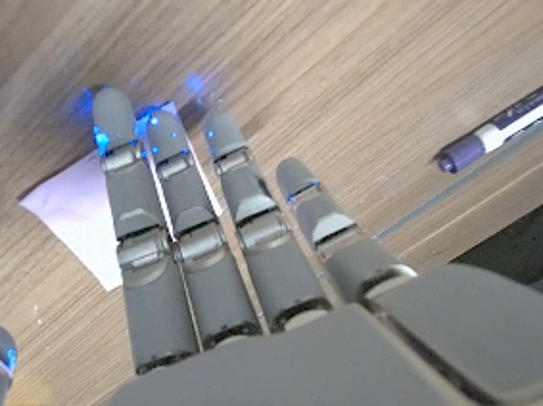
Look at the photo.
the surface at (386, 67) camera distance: 239 millimeters
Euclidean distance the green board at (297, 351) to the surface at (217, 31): not visible
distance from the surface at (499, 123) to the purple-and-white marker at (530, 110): 18 millimeters
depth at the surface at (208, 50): 168 millimeters
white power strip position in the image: not in this picture
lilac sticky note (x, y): (73, 205)
